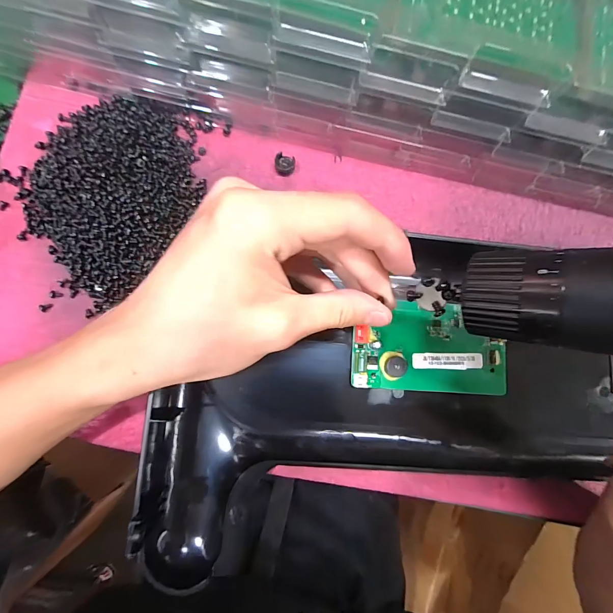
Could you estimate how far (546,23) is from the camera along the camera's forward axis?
198 mm

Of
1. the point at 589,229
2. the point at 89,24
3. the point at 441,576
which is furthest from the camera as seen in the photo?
the point at 441,576

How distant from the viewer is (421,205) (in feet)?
0.830

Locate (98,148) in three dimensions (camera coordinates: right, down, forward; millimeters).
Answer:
(-131, -100, 215)

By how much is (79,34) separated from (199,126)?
77 millimetres

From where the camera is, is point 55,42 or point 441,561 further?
point 441,561

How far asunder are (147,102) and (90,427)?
0.222 meters

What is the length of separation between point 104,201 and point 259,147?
0.109 m

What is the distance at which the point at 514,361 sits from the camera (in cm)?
29.9

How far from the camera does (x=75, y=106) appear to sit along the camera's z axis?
23.2 cm

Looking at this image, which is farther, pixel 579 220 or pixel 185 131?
pixel 579 220

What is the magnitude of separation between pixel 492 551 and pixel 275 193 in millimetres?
802

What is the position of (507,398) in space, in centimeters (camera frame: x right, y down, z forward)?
(17.9, 8.2, 30.2)

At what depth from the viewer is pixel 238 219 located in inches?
4.57

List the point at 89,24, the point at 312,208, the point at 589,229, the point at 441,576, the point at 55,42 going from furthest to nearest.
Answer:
the point at 441,576, the point at 589,229, the point at 55,42, the point at 89,24, the point at 312,208

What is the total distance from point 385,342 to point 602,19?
0.230 metres

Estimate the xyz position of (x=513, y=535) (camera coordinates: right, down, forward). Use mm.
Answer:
(355, 392, 583)

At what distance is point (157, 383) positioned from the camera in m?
0.142

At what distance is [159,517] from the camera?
199mm

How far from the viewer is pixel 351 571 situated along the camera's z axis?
35.3 centimetres

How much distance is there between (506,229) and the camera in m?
0.260

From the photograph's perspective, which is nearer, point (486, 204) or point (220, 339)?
point (220, 339)

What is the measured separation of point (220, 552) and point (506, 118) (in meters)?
0.305
